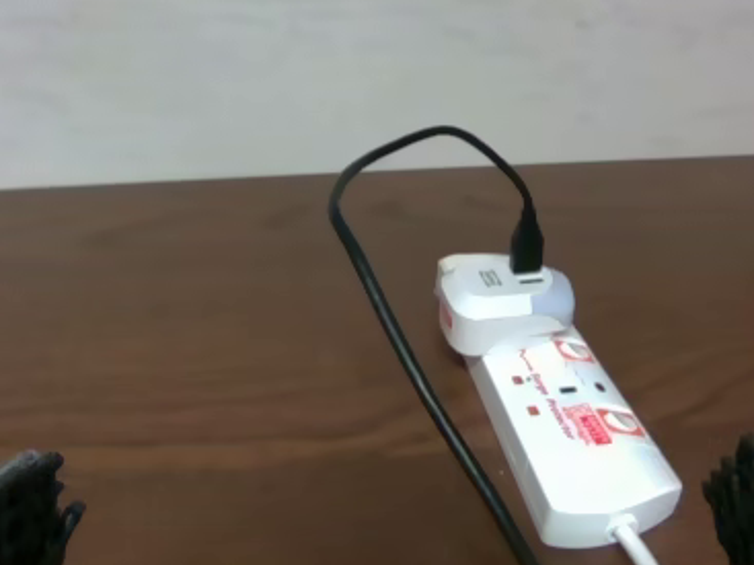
(1) Scanning the image from left to right, would you reach the white adapter at column 498, row 296 after or before the gripper?
Solution: After.
(2) Is more or less of the socket at column 574, row 424 found on the photo's right half than on its left half?
Solution: More.
(3) A scan reads the image's pixels row by row starting from the top. Which does it reach first, the white adapter at column 498, row 296 or the socket at column 574, row 424?
Solution: The white adapter.
(4) If the socket at column 574, row 424 slid a bit rightward in the camera's view, would the room between it and the gripper become larger or smaller?
Solution: Larger.
